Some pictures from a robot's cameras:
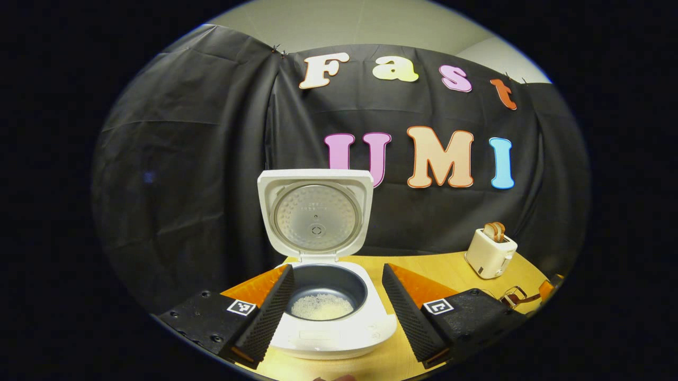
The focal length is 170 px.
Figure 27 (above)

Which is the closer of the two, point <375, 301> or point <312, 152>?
Point <375, 301>.
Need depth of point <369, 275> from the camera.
513 mm.
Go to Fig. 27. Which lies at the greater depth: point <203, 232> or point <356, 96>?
Point <356, 96>.
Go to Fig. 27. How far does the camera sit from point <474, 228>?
598 mm.
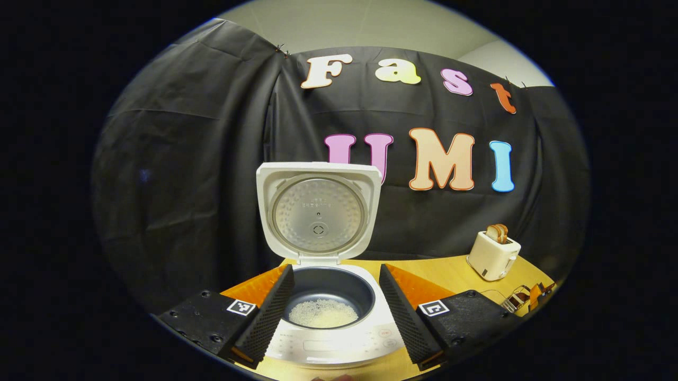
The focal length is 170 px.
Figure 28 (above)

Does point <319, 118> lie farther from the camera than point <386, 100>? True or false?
True.
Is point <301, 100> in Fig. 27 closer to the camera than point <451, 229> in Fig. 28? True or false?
False.
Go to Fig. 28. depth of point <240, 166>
592 mm.
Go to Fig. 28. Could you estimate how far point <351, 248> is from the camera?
344 mm.
